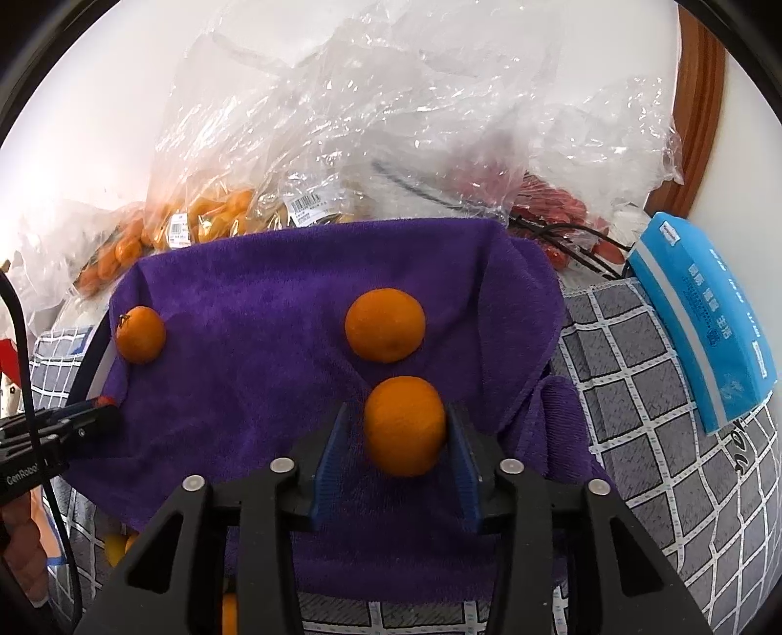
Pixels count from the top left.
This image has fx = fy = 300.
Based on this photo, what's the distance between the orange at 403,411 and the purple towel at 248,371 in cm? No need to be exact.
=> About 10 cm.
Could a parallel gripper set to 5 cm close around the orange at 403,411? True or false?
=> True.
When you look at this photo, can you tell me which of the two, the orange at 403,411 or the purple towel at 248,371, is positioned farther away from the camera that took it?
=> The purple towel.
